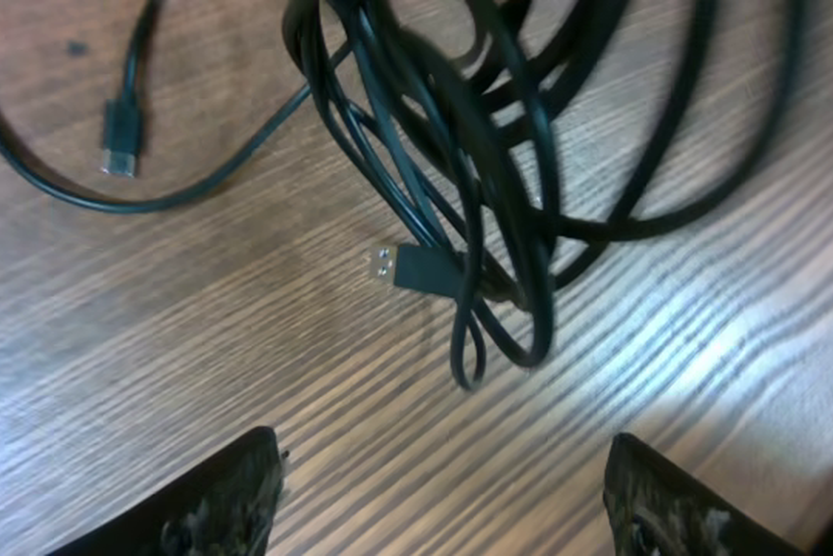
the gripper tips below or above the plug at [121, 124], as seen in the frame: below
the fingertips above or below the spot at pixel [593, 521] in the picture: above
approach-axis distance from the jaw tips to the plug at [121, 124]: 10 cm
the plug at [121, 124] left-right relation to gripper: left
